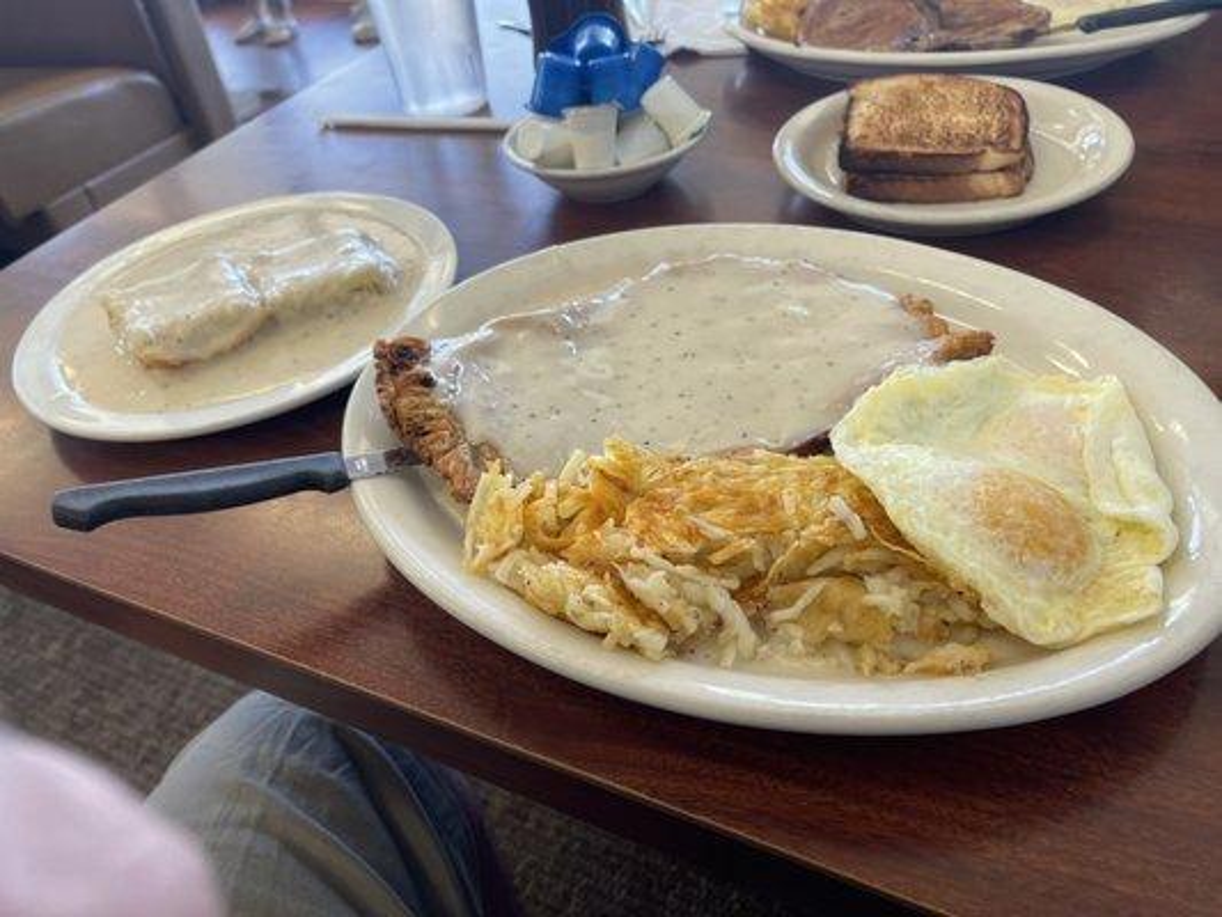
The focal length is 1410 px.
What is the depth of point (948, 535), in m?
0.441
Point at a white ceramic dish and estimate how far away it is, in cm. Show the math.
Location: (975, 60)
Opposite edges: (737, 37), (1204, 19)
Size in pixels = √((1204 − 737)² + (37 − 19)²) = 467 px
Real size ≈ 24.1 cm
Distance = focal length × real size ÷ size in pixels = 1410 × 24.1 ÷ 467 = 72.8 cm
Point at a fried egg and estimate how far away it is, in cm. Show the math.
Location: (1021, 491)
Opposite edges: (870, 390), (1158, 583)
Size in pixels = √((1158 − 870)² + (583 − 390)²) = 347 px
Real size ≈ 11.2 cm
Distance = focal length × real size ÷ size in pixels = 1410 × 11.2 ÷ 347 = 45.5 cm
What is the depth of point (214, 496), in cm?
48.8
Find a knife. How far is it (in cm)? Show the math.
Location: (216, 487)
Opposite edges: (51, 510), (418, 459)
Size in pixels = √((418 − 51)² + (510 − 459)²) = 371 px
Real size ≈ 12.8 cm
Distance = focal length × real size ÷ size in pixels = 1410 × 12.8 ÷ 371 = 48.6 cm
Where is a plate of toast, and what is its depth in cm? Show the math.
Location: (952, 152)
Opposite edges: (773, 157), (1131, 147)
Size in pixels = √((1131 − 773)² + (157 − 147)²) = 358 px
Real size ≈ 16.3 cm
Distance = focal length × real size ÷ size in pixels = 1410 × 16.3 ÷ 358 = 64.2 cm
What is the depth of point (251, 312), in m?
0.624
